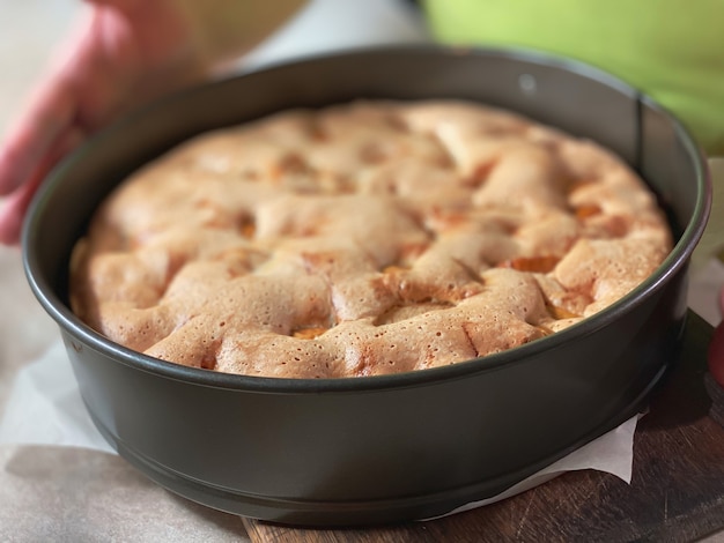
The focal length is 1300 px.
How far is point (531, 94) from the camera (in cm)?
65.5
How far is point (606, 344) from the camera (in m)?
0.466
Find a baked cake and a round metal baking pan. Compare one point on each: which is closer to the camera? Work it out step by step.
Baked cake: pixel (367, 239), depth ≈ 54.7 cm
Round metal baking pan: pixel (398, 411), depth ≈ 44.5 cm
Compare the depths: 44.5 < 54.7
Closer to the camera: round metal baking pan
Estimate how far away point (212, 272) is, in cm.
53.1
